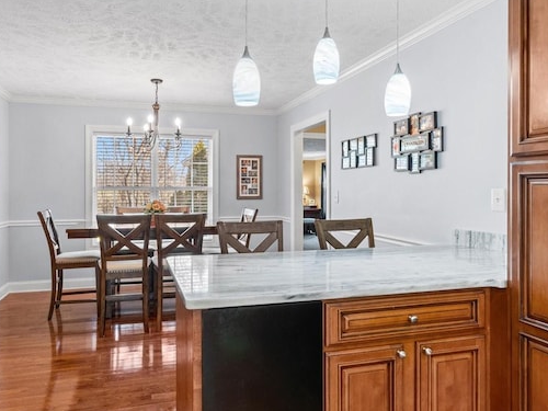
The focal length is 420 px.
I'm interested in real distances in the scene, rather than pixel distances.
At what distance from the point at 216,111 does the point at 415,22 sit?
3.27 m

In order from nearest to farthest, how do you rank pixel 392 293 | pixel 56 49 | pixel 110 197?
pixel 392 293 < pixel 56 49 < pixel 110 197

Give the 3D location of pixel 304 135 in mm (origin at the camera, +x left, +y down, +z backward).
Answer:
(-415, -984, -5929)

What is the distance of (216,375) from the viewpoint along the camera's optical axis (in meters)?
1.39

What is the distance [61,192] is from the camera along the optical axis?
5104 millimetres

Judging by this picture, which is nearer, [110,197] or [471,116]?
[471,116]

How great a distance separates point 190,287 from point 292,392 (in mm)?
512

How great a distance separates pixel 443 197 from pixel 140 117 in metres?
3.94

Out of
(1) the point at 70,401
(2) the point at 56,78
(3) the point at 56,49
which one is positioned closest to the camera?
(1) the point at 70,401

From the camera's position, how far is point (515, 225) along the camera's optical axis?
5.65 feet

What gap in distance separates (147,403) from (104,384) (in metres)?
0.41

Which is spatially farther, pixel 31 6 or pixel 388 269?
pixel 31 6

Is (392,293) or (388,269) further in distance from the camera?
(388,269)

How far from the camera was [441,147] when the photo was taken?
2.87 meters

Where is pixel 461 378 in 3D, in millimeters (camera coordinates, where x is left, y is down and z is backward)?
(-741, 686, -1730)

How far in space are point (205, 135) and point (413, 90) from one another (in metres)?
3.18

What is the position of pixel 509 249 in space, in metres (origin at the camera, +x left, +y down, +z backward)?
(-0.95, 0.18, -1.77)

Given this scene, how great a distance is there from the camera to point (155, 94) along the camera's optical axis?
192 inches

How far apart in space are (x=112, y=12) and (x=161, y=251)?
1.94 m

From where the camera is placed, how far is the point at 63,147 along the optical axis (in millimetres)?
5084

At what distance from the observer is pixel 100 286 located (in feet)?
11.7

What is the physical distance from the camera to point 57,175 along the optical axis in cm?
508

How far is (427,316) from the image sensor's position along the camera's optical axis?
5.49 feet
